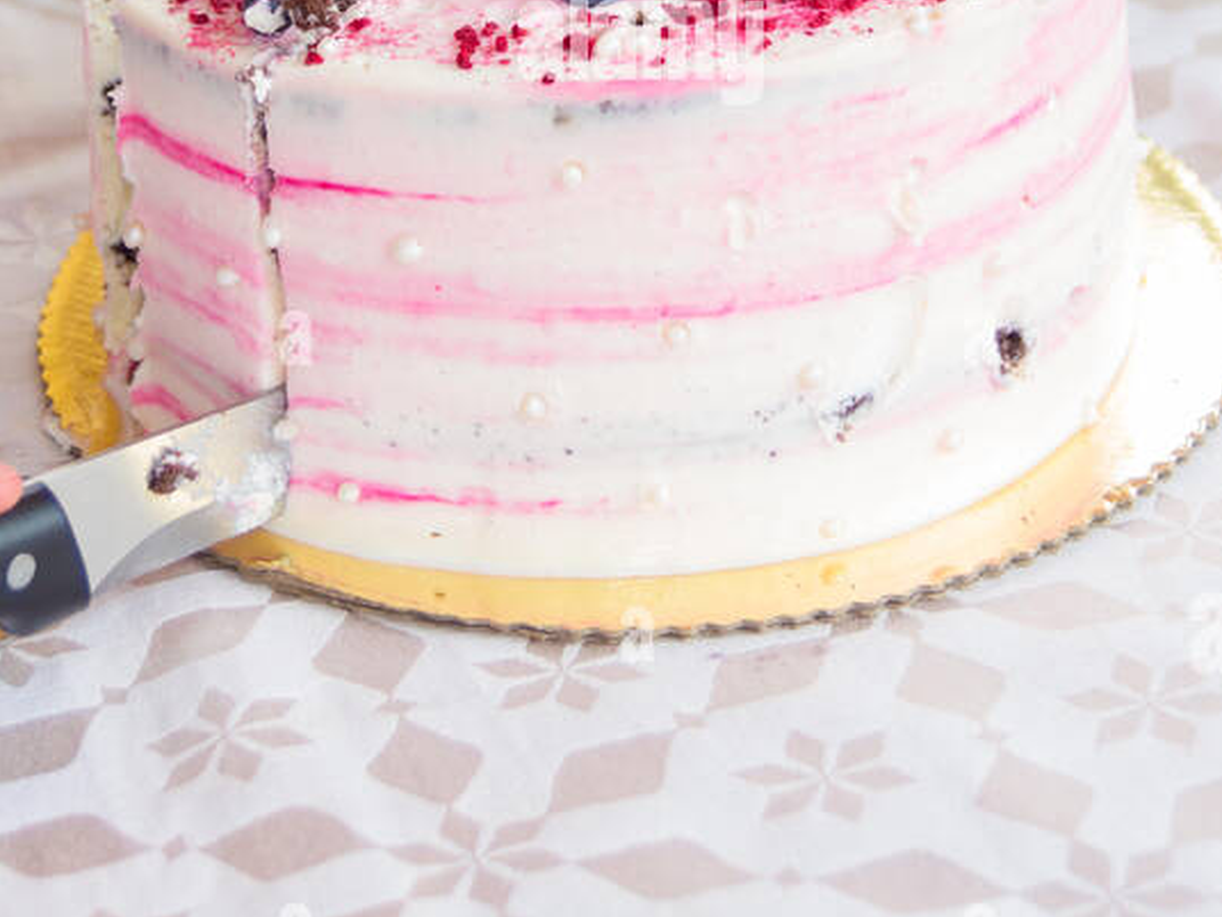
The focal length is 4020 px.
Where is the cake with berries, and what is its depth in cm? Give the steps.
Location: (621, 112)
Endpoints: (87, 85), (1136, 138)
Size in pixels = sqrt((1136 - 87)^2 + (138 - 85)^2) = 1050 px
Physical size: about 21.6 cm
Distance from the camera = focal length * physical size / size in pixels = 4020 * 21.6 / 1050 = 82.7 cm
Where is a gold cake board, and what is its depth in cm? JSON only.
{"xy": [821, 582], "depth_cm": 82.6}
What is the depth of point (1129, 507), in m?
0.844
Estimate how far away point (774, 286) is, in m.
0.816
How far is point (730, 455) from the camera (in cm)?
82.6
